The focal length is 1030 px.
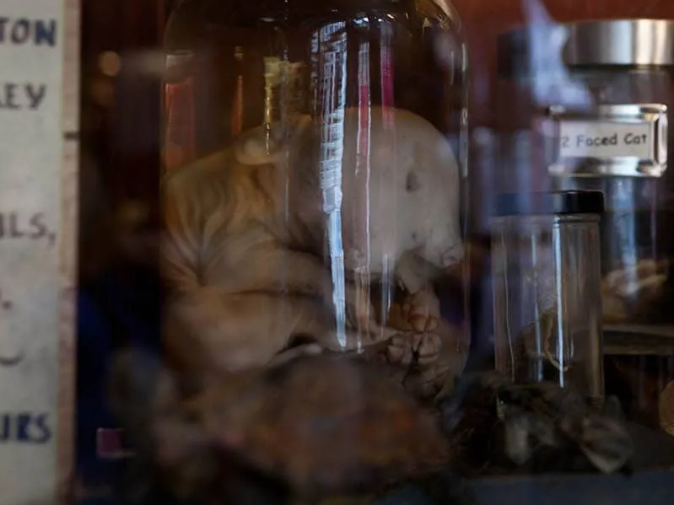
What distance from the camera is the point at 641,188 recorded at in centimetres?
79

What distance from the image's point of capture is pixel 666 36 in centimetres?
79

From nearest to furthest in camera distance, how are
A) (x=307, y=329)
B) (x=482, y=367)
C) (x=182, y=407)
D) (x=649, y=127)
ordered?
(x=182, y=407), (x=307, y=329), (x=482, y=367), (x=649, y=127)

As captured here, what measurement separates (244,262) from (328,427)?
184 millimetres

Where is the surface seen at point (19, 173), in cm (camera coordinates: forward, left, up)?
(39, 12, 3)

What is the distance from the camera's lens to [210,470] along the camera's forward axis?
0.36m

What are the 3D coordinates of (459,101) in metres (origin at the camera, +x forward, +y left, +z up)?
(0.67, -0.08, 0.10)

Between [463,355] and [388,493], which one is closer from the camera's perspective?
[388,493]

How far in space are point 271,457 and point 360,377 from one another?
0.06 metres

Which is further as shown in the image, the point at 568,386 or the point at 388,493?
the point at 568,386

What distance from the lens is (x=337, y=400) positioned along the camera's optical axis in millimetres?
375

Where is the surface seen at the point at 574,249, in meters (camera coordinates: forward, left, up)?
(0.62, -0.14, 0.00)

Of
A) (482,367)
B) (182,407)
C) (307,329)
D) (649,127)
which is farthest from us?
(649,127)

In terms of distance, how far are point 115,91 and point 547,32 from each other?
364 mm

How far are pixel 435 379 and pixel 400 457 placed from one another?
0.54 ft

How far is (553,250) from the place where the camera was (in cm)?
62

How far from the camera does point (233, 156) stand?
568 mm

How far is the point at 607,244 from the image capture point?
0.77m

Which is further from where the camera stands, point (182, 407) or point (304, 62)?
point (304, 62)

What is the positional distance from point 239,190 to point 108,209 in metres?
0.07

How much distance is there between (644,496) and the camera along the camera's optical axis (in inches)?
16.7

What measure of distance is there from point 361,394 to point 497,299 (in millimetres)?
273

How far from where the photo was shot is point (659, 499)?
427mm
